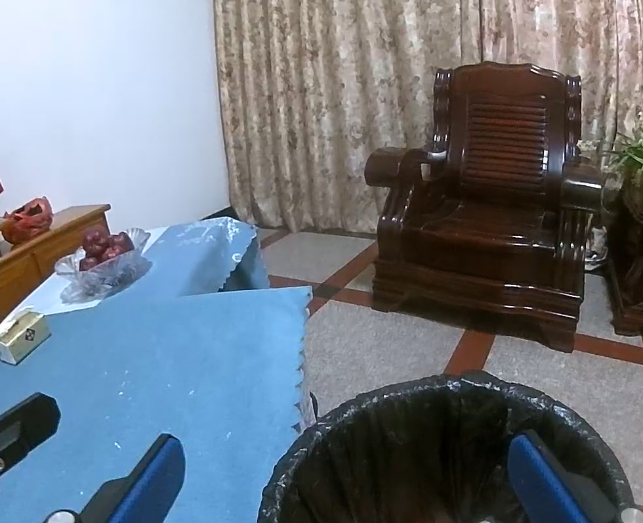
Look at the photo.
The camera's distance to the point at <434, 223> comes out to 4.8 ft.
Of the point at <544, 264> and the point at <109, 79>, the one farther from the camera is the point at <109, 79>.
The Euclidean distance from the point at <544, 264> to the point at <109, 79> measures 7.7 ft.
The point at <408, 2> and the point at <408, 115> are 2.2 ft apart.
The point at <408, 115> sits 6.9 ft from the camera.
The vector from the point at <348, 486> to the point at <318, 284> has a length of 5.0 ft.
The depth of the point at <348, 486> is 1.3 ft.
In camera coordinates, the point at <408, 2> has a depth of 5.9 ft.
